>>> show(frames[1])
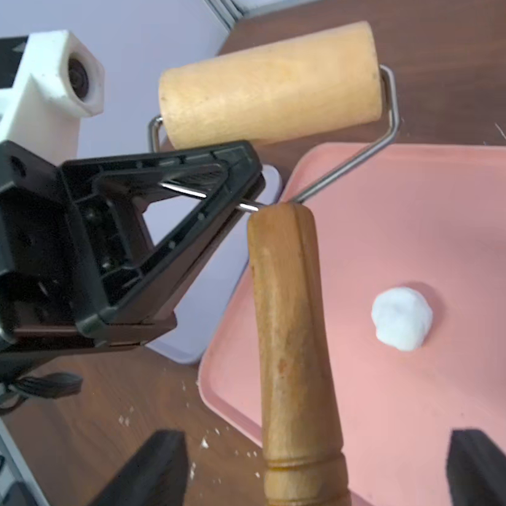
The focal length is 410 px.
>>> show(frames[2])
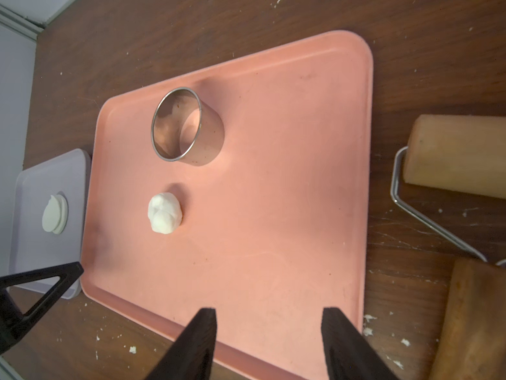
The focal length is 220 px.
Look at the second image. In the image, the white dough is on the left.
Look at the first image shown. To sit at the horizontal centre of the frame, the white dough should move left.
